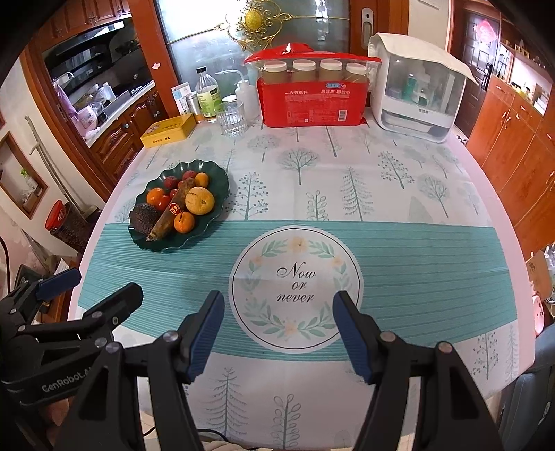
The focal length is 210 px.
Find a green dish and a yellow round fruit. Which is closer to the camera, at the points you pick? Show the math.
Green dish: at (218, 187), depth ≈ 41.2 cm
Yellow round fruit: at (199, 199), depth ≈ 35.4 cm
Comparison: 35.4 < 41.2
Answer: yellow round fruit
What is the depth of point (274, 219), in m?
0.375
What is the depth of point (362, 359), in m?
0.076
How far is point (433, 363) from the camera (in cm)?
6.0
